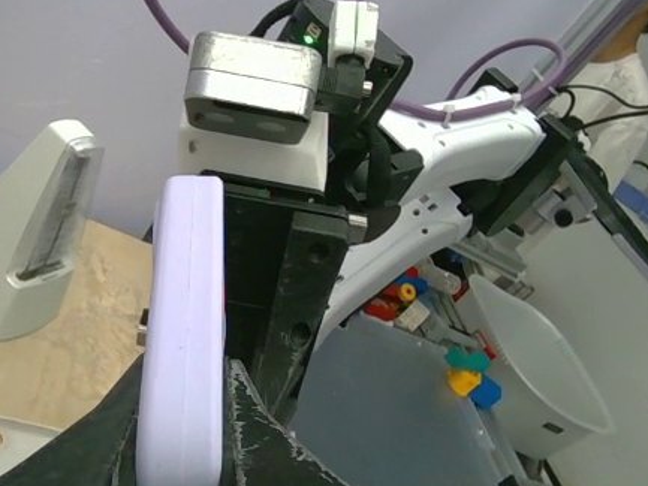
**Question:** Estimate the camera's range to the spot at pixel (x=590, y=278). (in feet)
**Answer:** Approximately 9.5 ft

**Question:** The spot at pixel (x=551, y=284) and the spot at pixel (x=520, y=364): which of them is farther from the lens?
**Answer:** The spot at pixel (x=551, y=284)

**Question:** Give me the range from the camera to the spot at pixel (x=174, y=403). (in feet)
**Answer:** Approximately 0.3 ft

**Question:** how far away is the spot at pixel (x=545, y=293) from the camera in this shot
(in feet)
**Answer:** Approximately 9.9 ft

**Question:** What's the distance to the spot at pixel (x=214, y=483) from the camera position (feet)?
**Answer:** Approximately 0.3 ft

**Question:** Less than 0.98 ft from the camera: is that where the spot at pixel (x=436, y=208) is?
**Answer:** Nope

